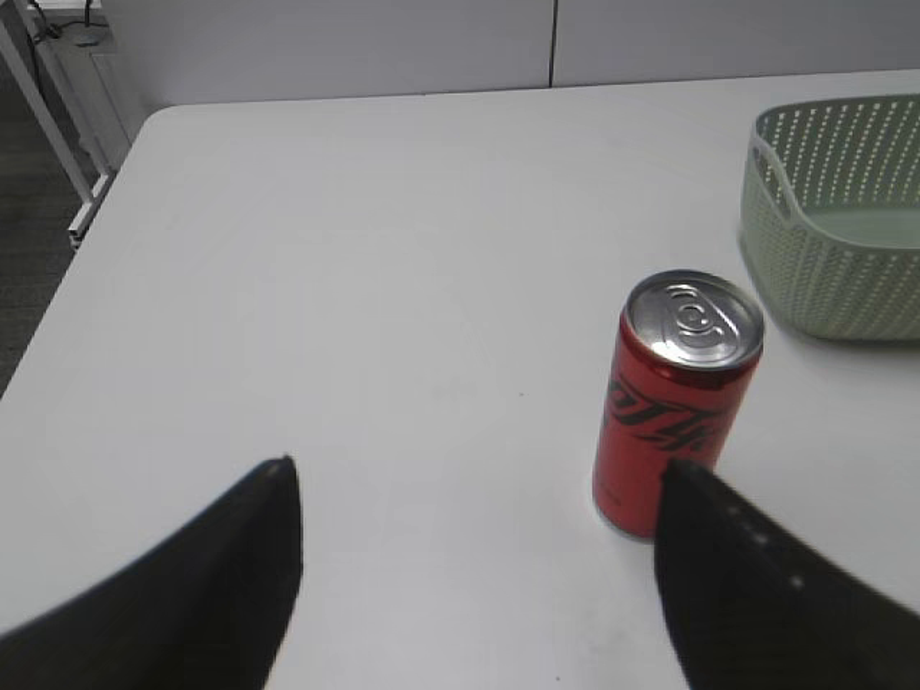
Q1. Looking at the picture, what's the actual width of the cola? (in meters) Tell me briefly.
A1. Around 0.052 meters, I'd say.

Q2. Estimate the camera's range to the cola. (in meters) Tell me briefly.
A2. Estimated at 0.278 meters.

